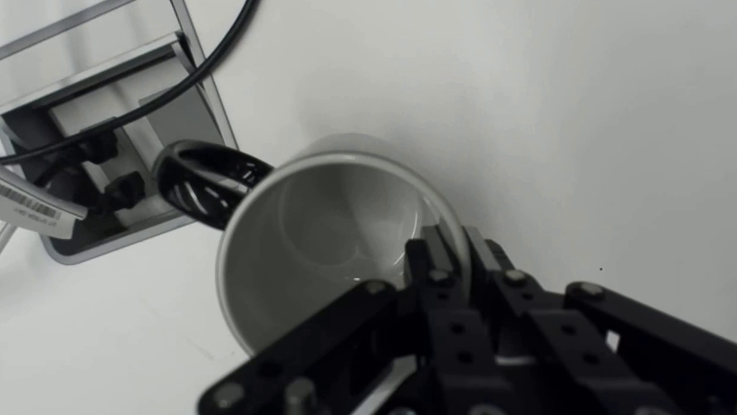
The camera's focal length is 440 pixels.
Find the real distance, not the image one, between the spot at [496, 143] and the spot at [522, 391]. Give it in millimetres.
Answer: around 216 mm
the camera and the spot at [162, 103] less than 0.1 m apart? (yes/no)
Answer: no
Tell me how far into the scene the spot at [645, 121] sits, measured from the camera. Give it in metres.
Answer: around 0.272 m
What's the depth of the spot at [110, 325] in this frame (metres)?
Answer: around 0.325 m
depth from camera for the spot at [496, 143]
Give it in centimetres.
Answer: around 28.3 cm
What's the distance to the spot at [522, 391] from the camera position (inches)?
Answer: around 3.5 in
